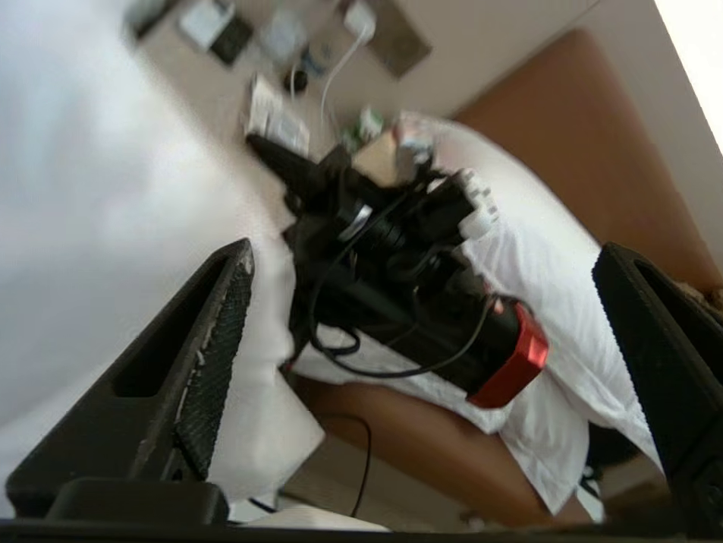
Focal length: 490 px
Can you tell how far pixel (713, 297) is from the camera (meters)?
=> approximately 1.485 meters
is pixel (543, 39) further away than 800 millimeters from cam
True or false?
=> true
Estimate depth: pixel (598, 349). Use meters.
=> approximately 0.959 meters
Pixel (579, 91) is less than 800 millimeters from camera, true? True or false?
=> false
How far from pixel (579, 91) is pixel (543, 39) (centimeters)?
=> approximately 15.0 centimeters
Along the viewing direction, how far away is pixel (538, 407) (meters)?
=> approximately 1.096 meters
